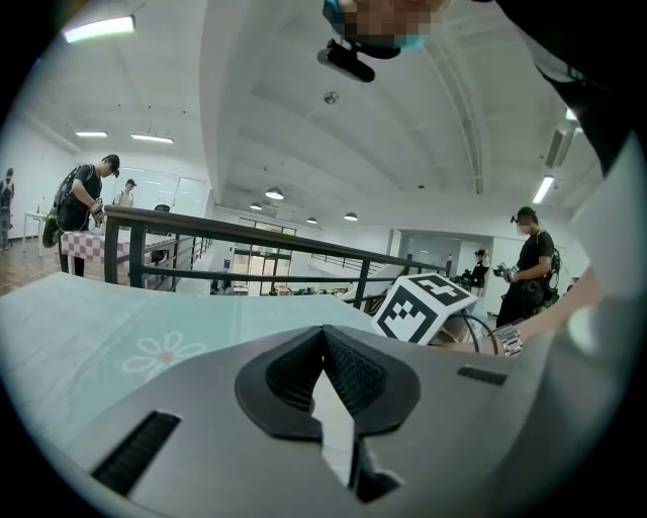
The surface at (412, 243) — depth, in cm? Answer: 543.1 centimetres
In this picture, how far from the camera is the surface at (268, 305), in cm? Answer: 50.7 centimetres
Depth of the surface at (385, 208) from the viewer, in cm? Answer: 536.1 centimetres
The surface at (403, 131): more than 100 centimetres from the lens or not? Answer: yep
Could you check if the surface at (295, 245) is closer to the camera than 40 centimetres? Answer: nope
